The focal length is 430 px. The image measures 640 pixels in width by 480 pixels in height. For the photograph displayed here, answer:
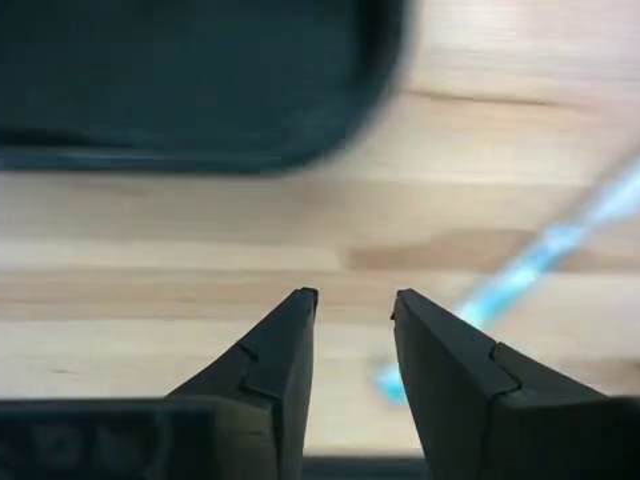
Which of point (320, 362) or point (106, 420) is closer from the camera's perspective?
point (106, 420)

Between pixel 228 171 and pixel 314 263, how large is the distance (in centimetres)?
6.4

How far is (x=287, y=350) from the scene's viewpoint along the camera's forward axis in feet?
0.242

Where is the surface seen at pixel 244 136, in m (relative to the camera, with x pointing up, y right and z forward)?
(0.052, -0.038, 0.219)

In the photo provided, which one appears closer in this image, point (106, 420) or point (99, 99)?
point (106, 420)

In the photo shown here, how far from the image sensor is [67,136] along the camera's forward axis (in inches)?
8.37

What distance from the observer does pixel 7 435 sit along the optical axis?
35 mm

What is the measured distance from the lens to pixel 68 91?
21.1cm

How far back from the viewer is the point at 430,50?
21.8 cm

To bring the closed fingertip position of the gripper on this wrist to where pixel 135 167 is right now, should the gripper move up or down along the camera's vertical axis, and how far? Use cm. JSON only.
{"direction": "up", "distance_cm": 5.2}

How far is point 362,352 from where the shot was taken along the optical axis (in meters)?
0.237

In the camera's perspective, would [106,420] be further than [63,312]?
No

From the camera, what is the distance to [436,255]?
0.233m

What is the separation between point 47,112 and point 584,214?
0.933ft

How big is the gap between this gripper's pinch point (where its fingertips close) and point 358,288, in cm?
12.4

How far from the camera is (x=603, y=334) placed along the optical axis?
243 mm

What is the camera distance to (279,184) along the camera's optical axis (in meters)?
0.221

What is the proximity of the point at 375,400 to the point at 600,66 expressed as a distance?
0.217 metres

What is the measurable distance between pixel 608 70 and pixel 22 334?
33.9cm

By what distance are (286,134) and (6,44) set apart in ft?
0.453

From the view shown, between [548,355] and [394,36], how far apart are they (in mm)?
191

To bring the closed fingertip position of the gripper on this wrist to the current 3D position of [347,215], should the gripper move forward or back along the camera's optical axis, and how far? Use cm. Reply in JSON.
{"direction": "forward", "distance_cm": 11.8}

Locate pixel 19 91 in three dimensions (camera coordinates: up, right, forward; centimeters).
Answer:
(7.2, -14.6, 21.0)

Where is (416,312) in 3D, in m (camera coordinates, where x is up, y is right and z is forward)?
(-0.015, 0.020, 0.089)

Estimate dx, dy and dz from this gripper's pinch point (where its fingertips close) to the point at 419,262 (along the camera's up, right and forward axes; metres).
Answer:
(0.007, 0.042, 0.124)
